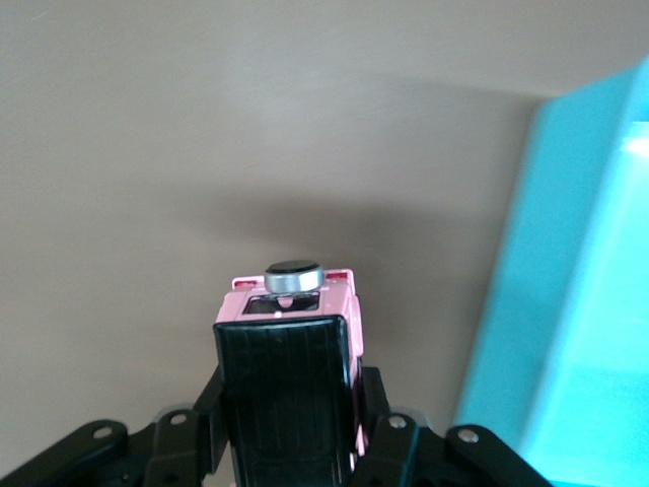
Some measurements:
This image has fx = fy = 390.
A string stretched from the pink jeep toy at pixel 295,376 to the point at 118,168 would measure 22.1 cm.
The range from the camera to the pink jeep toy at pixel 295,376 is 12.7 cm.
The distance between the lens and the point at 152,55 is 25.5 cm.
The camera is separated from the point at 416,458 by 10.5 cm.
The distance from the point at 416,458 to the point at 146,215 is 24.6 cm.
